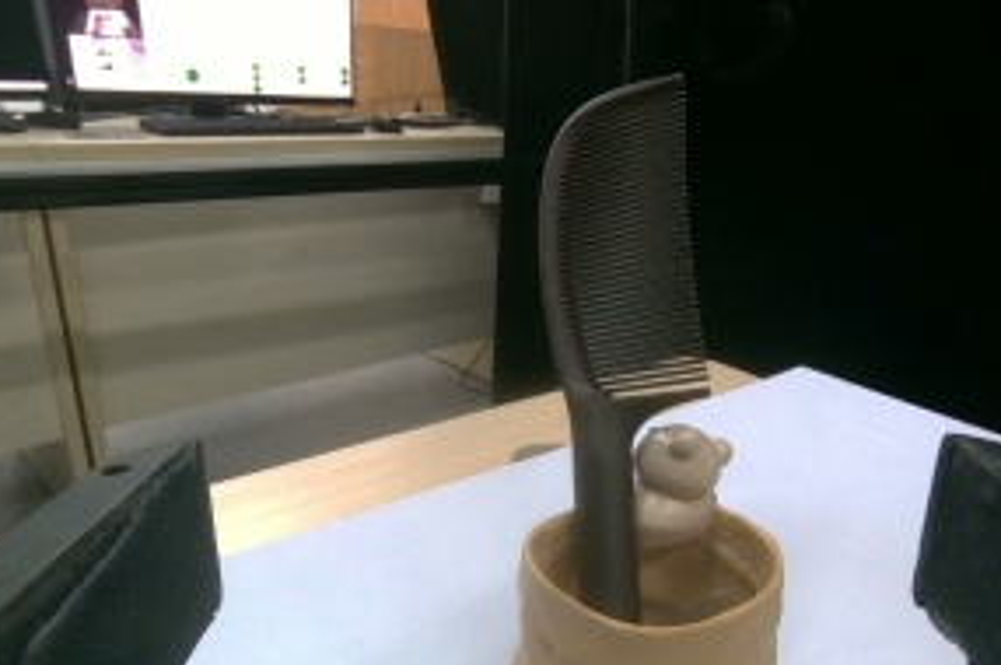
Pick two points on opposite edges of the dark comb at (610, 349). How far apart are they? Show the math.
Actual size ≈ 4.5 cm
Opposite edges: (553, 354), (700, 342)
Size in pixels = √((700 − 553)² + (354 − 342)²) = 147 px
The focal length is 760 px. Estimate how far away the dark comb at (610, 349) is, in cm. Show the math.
Depth = focal length × actual size / size in pixels = 760 × 4.5 / 147 = 23.3 cm
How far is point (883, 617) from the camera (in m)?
0.32
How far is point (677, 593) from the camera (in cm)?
25.5
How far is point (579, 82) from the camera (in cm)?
123.8
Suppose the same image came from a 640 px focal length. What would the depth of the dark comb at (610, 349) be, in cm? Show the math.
Depth = focal length × actual size / size in pixels = 640 × 4.5 / 147 = 19.6 cm
